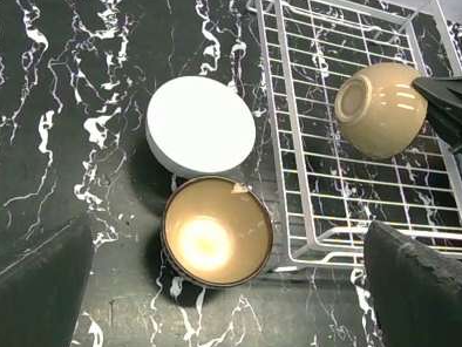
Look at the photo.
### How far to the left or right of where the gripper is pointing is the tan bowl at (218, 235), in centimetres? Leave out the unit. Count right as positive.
-1.4

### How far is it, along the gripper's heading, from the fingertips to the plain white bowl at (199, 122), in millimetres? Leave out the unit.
266

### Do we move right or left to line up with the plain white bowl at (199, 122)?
left

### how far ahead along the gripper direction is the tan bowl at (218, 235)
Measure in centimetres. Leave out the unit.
17.8

